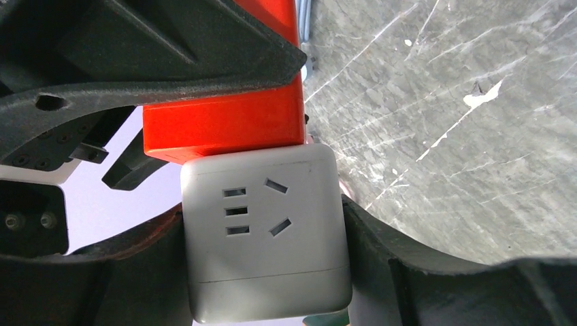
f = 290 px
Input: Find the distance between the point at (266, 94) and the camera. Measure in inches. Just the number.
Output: 4.1
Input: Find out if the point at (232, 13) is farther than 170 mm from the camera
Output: nope
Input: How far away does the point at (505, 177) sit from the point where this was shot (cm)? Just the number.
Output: 23.3
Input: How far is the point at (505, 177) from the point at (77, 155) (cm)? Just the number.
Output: 29.9
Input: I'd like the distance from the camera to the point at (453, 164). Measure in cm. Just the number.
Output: 27.2
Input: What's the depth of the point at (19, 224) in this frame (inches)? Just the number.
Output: 5.7
